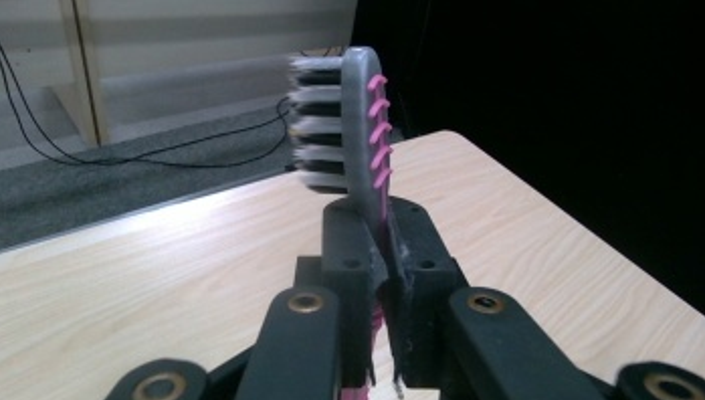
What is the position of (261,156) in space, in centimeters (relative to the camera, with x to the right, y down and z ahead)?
(-34.5, -16.4, 164.3)

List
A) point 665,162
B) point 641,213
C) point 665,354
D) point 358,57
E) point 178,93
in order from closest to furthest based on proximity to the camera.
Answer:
1. point 358,57
2. point 665,354
3. point 665,162
4. point 641,213
5. point 178,93

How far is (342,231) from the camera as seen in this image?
0.289 ft

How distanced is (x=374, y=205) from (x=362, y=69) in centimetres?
2.7

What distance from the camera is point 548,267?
0.509 metres

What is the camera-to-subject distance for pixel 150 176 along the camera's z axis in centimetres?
141.0

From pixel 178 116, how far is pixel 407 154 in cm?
136.3

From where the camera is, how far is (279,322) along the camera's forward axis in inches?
2.61

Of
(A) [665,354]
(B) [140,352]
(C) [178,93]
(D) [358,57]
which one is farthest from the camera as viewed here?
(C) [178,93]

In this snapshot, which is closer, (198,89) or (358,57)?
(358,57)

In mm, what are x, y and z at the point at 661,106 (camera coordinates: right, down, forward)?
(649, -198, 954)

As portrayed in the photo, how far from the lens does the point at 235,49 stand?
63.31 inches

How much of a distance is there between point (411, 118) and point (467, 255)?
121.9 cm

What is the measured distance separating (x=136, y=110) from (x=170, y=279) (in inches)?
59.23

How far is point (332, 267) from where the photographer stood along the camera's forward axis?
0.077m

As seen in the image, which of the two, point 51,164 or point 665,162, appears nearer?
point 665,162

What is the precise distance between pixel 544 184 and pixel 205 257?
41.65 inches

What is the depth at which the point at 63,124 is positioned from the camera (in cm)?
148.6

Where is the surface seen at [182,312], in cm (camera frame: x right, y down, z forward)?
(-14.1, 9.3, 35.6)

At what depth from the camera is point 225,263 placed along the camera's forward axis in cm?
40.2

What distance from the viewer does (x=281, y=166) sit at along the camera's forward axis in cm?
162.7

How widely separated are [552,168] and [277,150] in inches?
38.20
